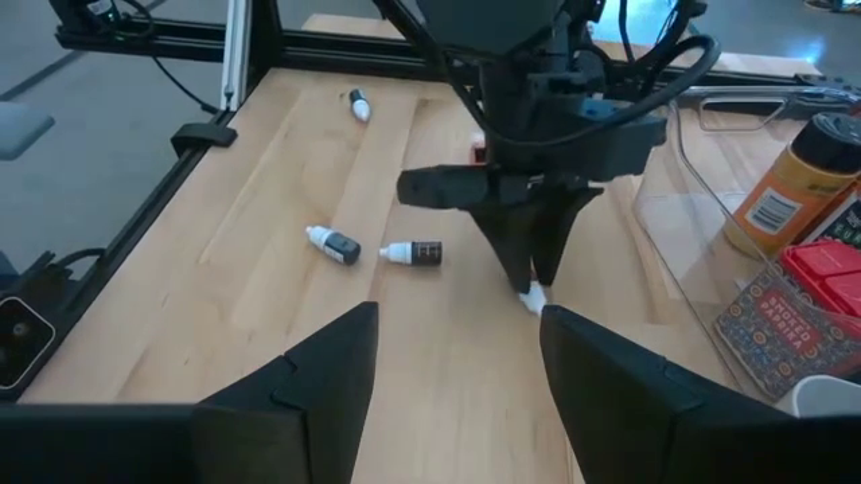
Q1. Lateral offset direction of the orange-labelled bottle relative to the TCP: left or right?
A1. right

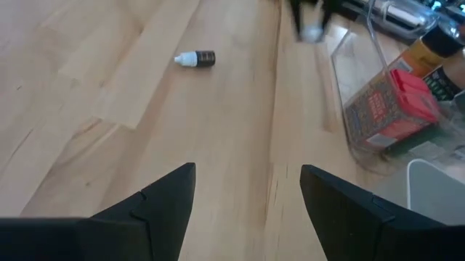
Q2. Lateral offset direction of the dark lid seen at 441,39 relative to the TCP: left or right?
A2. right

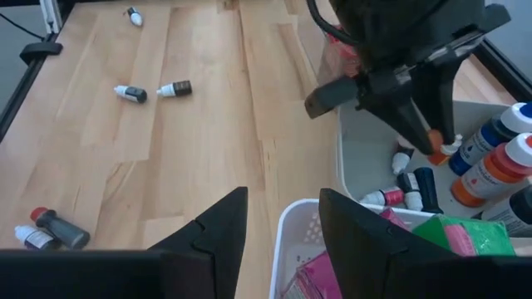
Q3. Lateral offset direction of the small bottle seen at 503,169 relative to the TCP: left or right?
A3. right

